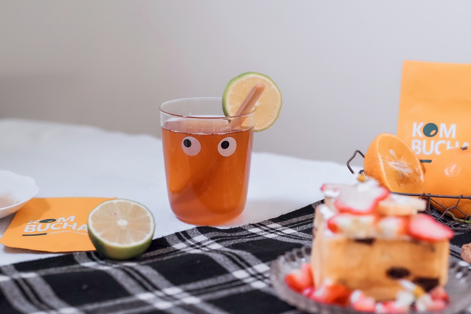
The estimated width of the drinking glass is 2.9 inches.
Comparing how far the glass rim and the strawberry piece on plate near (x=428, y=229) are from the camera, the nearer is the strawberry piece on plate.
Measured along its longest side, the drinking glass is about 4.2 inches.
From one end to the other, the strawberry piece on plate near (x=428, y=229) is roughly 1.1 inches.
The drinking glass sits 23.8 inches from the camera.
